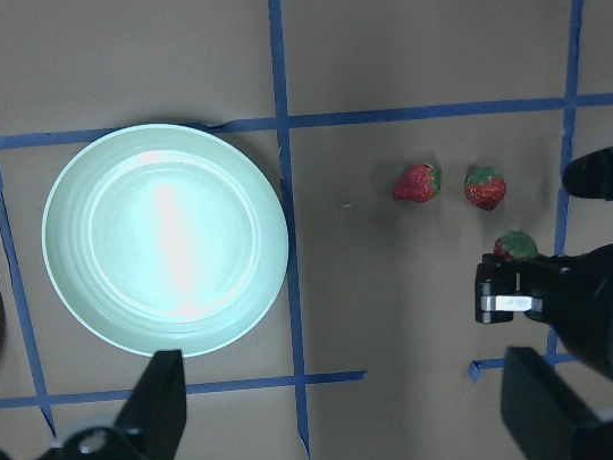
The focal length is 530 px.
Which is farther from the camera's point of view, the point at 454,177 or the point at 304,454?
the point at 304,454

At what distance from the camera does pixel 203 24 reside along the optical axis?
0.41m

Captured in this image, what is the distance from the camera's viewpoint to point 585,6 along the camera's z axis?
0.42m

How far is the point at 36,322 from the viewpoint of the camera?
0.47 m

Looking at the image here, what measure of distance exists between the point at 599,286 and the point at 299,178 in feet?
0.81

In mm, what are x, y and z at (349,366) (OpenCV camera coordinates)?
(40, 127, 493)

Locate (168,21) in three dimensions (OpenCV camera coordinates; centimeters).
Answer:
(-10.6, -16.0, 40.8)

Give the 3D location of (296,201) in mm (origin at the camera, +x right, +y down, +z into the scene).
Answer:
(-8, -24, 450)

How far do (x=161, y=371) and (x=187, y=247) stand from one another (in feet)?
1.07

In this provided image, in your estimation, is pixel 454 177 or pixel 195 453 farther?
pixel 195 453

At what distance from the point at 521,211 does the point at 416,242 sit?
9.5 cm

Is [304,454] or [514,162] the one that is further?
[304,454]

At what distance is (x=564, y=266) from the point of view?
0.30 metres

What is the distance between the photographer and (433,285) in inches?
18.76

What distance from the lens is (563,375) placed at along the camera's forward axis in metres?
0.51

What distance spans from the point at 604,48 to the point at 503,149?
0.11 m

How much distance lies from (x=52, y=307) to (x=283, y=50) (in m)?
0.30

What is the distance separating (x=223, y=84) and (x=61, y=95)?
127 mm

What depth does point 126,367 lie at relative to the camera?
48.3 cm

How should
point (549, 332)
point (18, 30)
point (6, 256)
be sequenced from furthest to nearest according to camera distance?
point (549, 332) > point (6, 256) > point (18, 30)

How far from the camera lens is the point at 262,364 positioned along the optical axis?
1.603 ft

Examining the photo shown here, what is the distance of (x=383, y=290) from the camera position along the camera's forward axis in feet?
1.56

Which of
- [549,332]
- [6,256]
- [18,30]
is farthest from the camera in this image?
[549,332]
